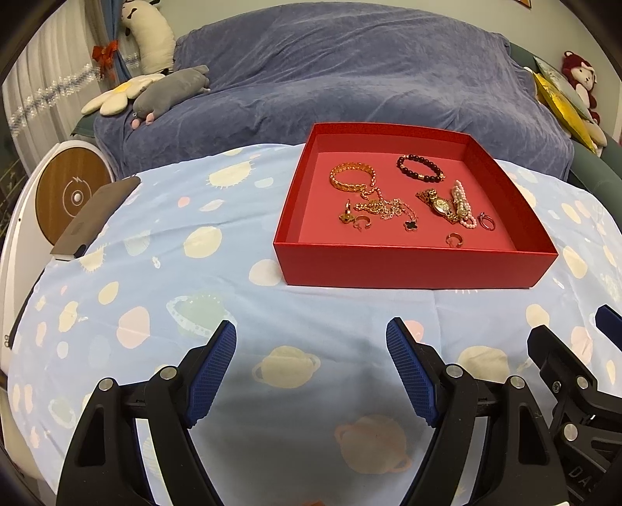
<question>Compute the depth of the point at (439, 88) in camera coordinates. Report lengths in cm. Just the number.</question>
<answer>68.0</answer>
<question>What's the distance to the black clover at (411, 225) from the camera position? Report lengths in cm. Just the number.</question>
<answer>22.1</answer>
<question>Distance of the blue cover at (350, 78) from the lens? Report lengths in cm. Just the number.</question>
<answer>74.2</answer>
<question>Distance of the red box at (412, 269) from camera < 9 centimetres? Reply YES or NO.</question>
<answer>NO</answer>
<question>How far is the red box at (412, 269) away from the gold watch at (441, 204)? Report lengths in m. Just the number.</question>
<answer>0.119</answer>
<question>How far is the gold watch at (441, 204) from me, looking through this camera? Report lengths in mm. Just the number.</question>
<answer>229</answer>
